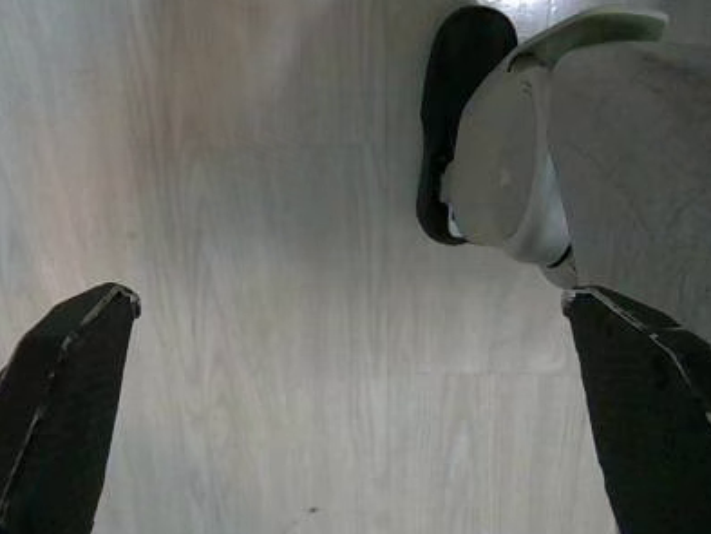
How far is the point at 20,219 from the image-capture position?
65.0 centimetres

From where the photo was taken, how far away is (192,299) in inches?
27.01

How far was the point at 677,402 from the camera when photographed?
0.086 meters

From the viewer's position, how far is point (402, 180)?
63.1cm

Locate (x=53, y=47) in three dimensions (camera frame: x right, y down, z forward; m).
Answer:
(-0.251, -0.182, 0.584)

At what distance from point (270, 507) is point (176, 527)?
11.1cm

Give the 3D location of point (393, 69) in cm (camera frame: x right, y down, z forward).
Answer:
(3.0, -15.9, 58.9)

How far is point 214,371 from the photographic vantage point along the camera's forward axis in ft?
2.363

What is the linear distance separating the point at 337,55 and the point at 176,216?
203 mm

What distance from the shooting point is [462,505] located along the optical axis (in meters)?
0.781

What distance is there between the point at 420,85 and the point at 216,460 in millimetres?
433

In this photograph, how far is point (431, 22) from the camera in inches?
22.54

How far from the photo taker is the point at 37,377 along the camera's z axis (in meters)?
0.080

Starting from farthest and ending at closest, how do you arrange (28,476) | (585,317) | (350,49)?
1. (350,49)
2. (585,317)
3. (28,476)

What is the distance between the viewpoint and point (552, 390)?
2.351ft

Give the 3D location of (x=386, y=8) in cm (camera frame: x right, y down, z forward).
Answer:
(2.4, -20.4, 57.0)

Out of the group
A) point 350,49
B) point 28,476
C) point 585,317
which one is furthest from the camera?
point 350,49

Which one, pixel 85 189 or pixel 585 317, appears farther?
pixel 85 189

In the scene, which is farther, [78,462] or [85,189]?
[85,189]

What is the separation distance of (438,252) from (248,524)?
37.1 centimetres

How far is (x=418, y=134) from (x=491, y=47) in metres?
0.096

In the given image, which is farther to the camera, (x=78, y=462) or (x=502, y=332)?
(x=502, y=332)

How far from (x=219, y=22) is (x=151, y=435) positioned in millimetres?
423
